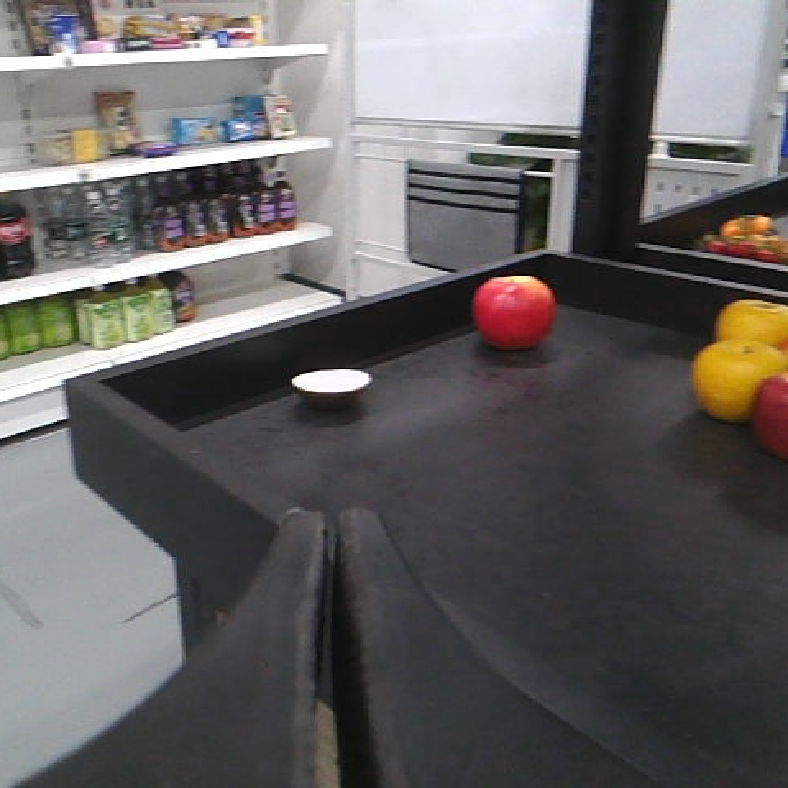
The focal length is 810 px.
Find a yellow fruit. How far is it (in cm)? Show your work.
Position in the image: (729, 370)
Edge pixels: (705, 409), (758, 341)
Apparent size = sqrt((758 - 705)^2 + (409 - 341)^2) = 86 px
Actual size ≈ 8.2 cm
Depth = focal length * actual size / apparent size = 810 * 8.2 / 86 = 77.2 cm
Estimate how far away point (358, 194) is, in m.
2.689
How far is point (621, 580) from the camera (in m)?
0.571
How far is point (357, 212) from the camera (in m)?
2.689
